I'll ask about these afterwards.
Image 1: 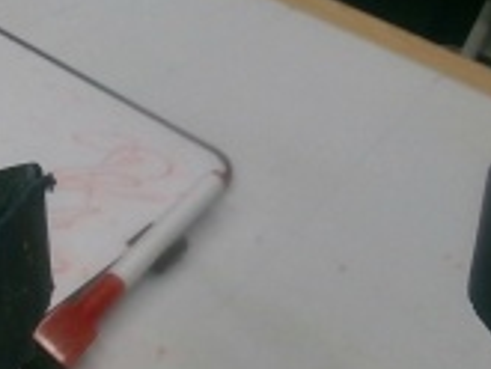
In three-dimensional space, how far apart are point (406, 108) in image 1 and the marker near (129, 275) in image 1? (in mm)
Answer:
About 231 mm apart.
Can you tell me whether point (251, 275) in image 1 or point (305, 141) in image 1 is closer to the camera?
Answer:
It's point (251, 275) in image 1.
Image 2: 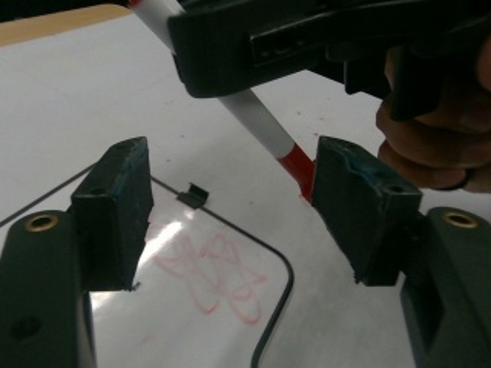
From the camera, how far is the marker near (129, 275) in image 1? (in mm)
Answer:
About 234 mm.
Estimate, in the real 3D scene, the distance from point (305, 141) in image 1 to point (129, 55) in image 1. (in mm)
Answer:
The distance is about 117 mm.
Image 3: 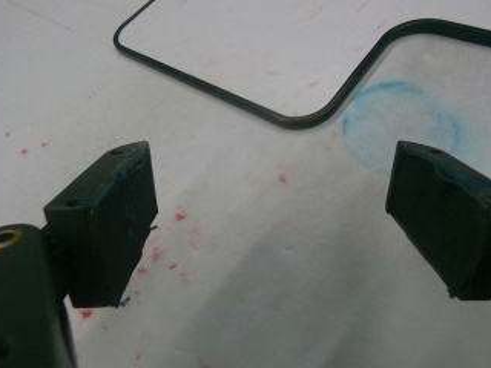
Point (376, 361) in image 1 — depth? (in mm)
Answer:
The depth is 239 mm.
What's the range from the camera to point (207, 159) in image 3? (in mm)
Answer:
151 mm from the camera.
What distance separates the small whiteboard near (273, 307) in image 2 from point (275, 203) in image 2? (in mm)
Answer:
I'd say 88 mm.
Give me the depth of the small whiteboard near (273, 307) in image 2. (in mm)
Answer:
The depth is 190 mm.
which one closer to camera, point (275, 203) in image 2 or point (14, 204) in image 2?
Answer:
Point (14, 204) in image 2 sits closer.
